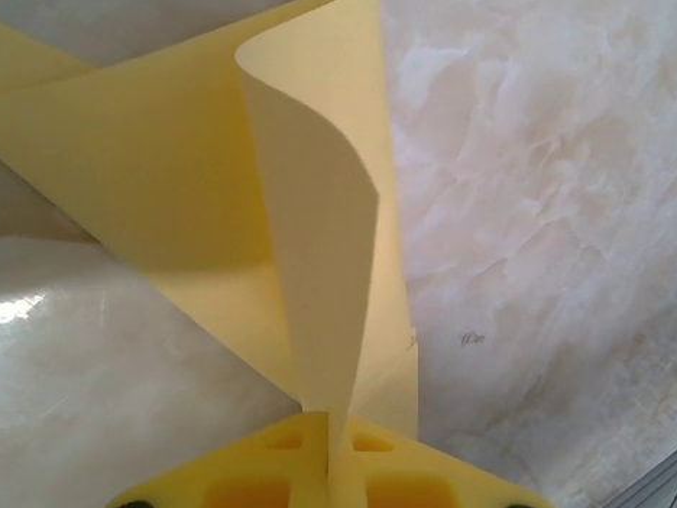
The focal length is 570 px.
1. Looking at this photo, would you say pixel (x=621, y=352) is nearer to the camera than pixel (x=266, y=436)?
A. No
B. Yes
A
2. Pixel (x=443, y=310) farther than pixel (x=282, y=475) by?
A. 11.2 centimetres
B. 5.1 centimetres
A
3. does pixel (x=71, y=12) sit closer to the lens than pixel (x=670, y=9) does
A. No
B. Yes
B
